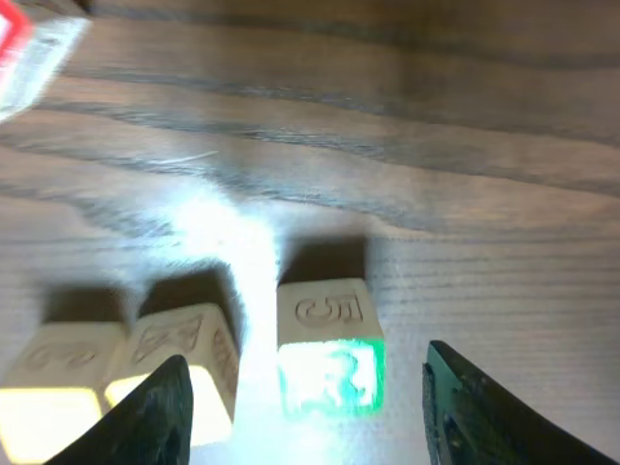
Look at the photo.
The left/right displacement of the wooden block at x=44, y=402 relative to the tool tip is 73 mm left.
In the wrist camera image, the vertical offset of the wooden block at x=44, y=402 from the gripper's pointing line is 24 mm down.
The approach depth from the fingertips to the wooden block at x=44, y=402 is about 17 mm.
